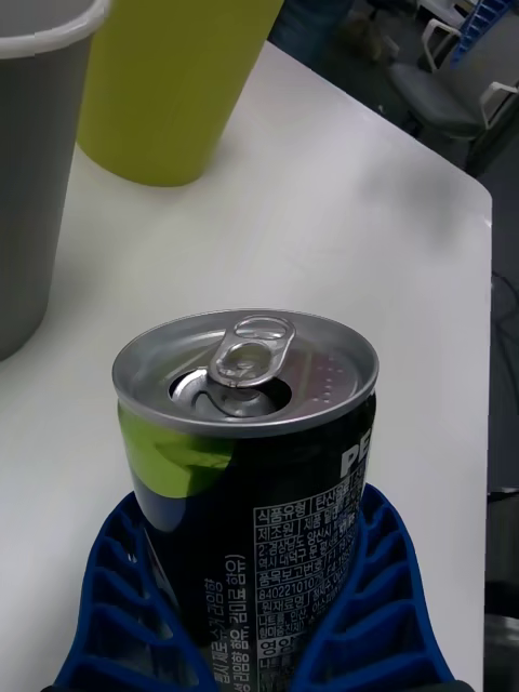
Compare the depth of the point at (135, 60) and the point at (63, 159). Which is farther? the point at (135, 60)
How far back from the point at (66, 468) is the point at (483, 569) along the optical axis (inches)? approximately 3.3 inches
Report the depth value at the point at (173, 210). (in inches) approximately 17.9 inches
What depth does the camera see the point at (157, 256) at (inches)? approximately 16.2 inches
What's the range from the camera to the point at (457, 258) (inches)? approximately 25.1 inches
